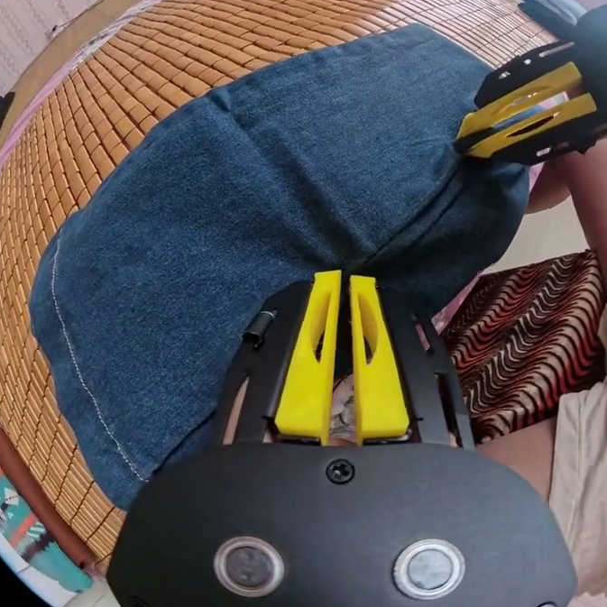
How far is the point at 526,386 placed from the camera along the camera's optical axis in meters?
0.21

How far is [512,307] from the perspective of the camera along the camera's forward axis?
332mm

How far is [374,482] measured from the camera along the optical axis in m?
0.05

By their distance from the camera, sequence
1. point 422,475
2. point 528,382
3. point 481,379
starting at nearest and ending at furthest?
point 422,475
point 528,382
point 481,379

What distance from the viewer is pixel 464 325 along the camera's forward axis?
431 mm

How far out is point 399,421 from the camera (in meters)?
0.06

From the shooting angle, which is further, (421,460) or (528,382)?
(528,382)

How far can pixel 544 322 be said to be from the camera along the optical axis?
0.785 feet

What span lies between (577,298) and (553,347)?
0.08m

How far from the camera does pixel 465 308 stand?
1.556ft

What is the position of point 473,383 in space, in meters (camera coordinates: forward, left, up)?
(0.304, -0.236, -0.123)

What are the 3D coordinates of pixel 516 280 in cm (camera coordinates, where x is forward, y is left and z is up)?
(35.9, -38.8, 3.2)

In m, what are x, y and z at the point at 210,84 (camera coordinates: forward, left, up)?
(0.247, 0.138, 0.275)

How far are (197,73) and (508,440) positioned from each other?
592 millimetres

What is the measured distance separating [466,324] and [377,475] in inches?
18.92

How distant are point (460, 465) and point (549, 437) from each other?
0.761 feet

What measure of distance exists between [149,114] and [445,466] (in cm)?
43.0

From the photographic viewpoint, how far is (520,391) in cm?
21.8

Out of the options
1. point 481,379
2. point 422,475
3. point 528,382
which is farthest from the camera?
point 481,379

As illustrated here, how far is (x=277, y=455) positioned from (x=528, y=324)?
1.255 ft

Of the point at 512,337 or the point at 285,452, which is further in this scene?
the point at 512,337

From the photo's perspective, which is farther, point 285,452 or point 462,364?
point 462,364

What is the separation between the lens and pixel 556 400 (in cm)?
18.4
